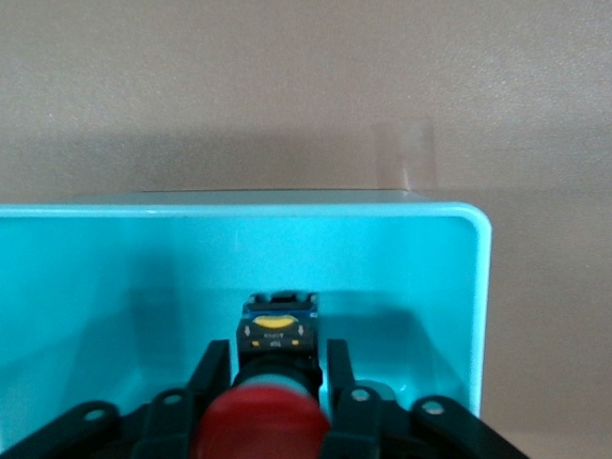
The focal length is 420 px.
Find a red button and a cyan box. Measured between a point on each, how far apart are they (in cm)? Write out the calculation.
Red button: at (262, 426), depth ≈ 10.4 cm
Cyan box: at (216, 211), depth ≈ 11.7 cm
Offset across the image ≈ 5.6 cm
Depth offset = 11.7 - 10.4 = 1.3 cm
Distance = √(offset across the image² + depth offset²) = √(5.6² + 1.3²) = 5.7 cm
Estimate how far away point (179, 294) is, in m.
0.189
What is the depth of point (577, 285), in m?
0.174
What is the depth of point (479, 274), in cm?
10.5
